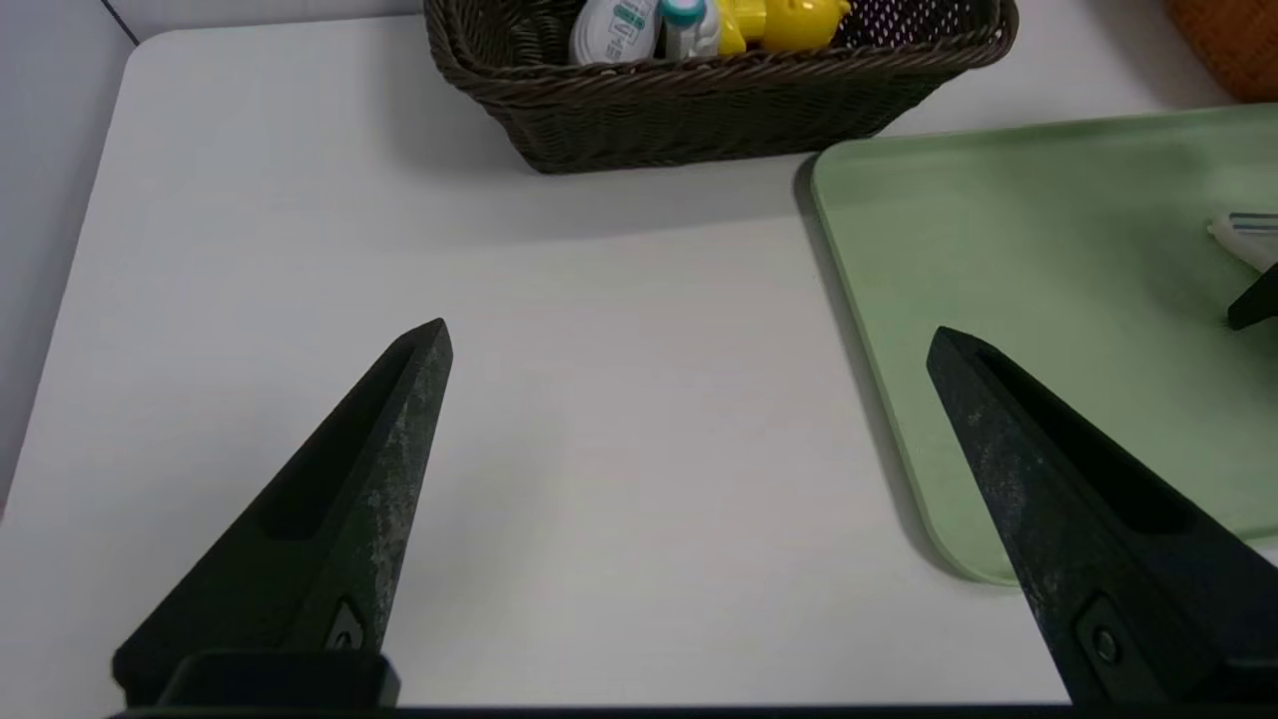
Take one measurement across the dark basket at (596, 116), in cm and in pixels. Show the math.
Physical size ≈ 25.3 cm
Edge pixels: (455, 86), (939, 86)
Apparent size = 939 - 455 = 484 px
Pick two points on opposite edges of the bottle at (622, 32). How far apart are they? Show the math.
Physical size ≈ 4.8 cm
Edge pixels: (572, 32), (656, 32)
Apparent size = 656 - 572 = 84 px
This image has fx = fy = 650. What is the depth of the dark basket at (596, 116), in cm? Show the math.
Depth = focal length * physical size / apparent size = 650 * 25.3 / 484 = 34.0 cm
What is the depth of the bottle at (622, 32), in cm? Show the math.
Depth = focal length * physical size / apparent size = 650 * 4.8 / 84 = 37.1 cm
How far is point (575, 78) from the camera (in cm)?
29.9
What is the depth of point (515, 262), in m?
0.370
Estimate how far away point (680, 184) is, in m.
0.399
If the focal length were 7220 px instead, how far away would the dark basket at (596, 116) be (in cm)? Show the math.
Depth = focal length * physical size / apparent size = 7220 * 25.3 / 484 = 377.4 cm
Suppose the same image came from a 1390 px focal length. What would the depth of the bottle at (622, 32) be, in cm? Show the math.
Depth = focal length * physical size / apparent size = 1390 * 4.8 / 84 = 79.4 cm
